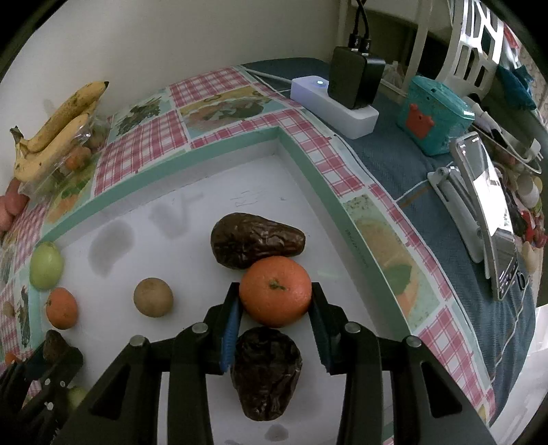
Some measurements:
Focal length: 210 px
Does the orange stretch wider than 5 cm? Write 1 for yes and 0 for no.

0

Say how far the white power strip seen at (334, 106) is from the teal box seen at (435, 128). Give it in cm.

Roughly 12.6 cm

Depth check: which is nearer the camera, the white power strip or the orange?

The orange

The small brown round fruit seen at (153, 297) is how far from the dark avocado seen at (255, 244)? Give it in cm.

Roughly 7.0 cm

